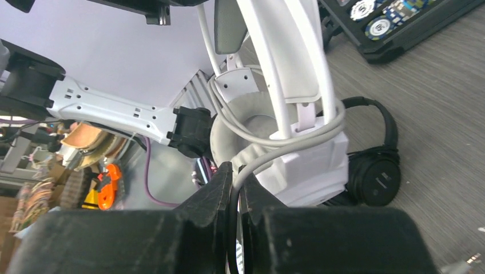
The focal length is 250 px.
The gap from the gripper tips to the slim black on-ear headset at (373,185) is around 9.1 inches.
